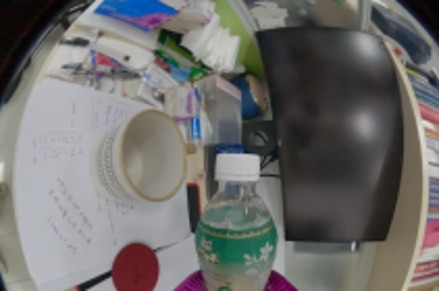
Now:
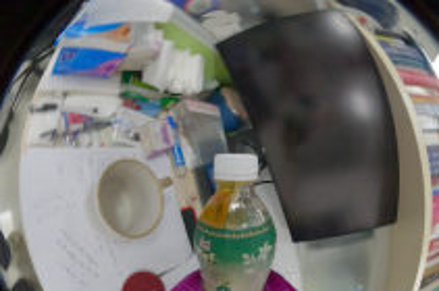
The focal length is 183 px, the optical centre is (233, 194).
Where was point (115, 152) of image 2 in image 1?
[136, 107]
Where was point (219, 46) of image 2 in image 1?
[259, 35]
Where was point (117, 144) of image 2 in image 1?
[140, 99]
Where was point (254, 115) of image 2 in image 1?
[277, 107]
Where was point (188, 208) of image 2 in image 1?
[193, 185]
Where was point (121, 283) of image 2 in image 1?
[114, 254]
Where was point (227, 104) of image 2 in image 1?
[250, 92]
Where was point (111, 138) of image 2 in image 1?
[135, 91]
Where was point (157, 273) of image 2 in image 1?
[153, 247]
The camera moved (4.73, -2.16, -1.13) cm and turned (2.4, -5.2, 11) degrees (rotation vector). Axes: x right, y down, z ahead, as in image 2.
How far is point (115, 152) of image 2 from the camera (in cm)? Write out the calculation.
Same point in image 1: (136, 107)
Lens distortion: too large to triangulate
Depth by eye: about 23.5 cm
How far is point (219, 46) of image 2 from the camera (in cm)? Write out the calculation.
Same point in image 1: (259, 35)
Lens distortion: too large to triangulate
Depth by eye: about 30.5 cm
